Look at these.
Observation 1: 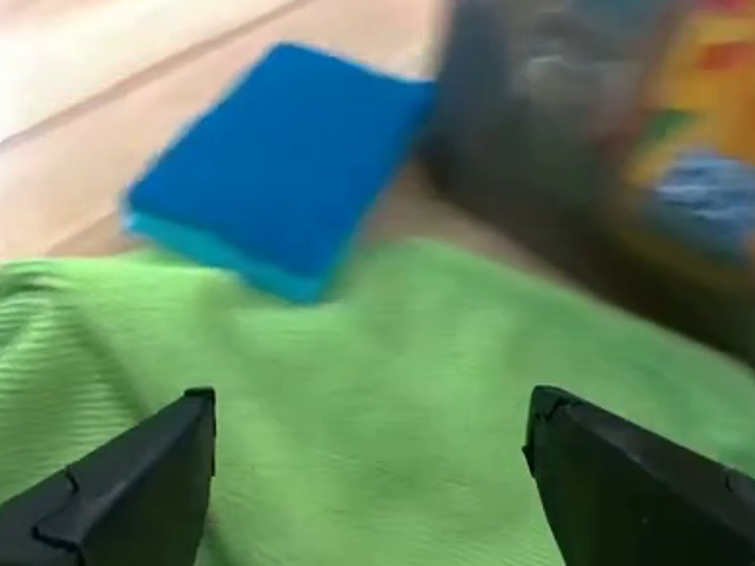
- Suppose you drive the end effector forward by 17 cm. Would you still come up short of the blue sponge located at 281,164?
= No.
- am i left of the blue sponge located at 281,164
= No.
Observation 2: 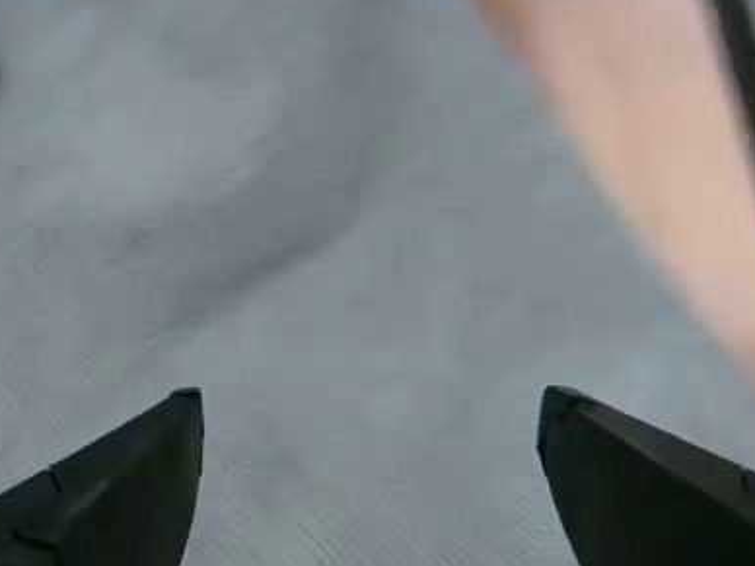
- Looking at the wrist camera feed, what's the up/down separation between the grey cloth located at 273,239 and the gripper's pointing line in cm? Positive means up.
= 1.6
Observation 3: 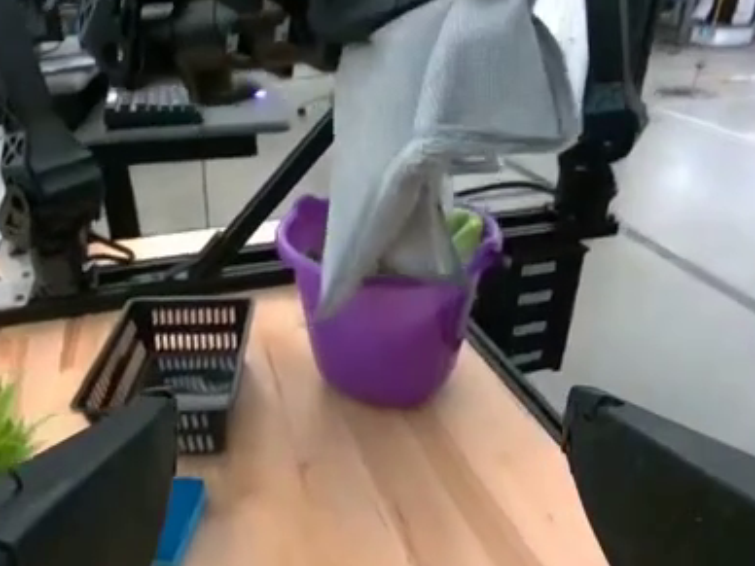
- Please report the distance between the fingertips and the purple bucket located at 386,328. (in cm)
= 34.0
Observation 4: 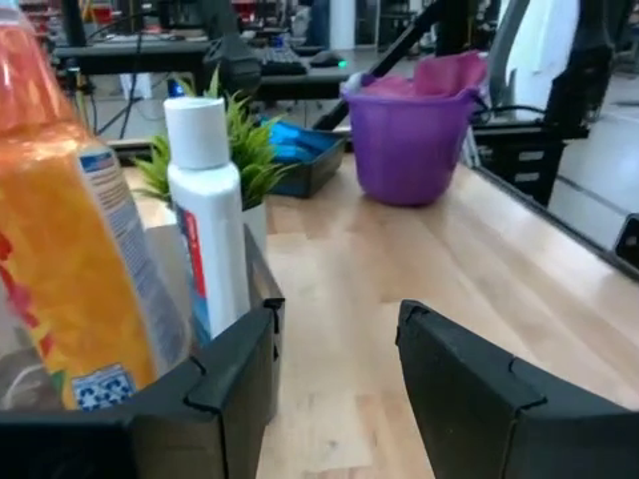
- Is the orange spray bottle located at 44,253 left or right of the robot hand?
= left
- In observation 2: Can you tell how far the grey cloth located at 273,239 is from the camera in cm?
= 16.1
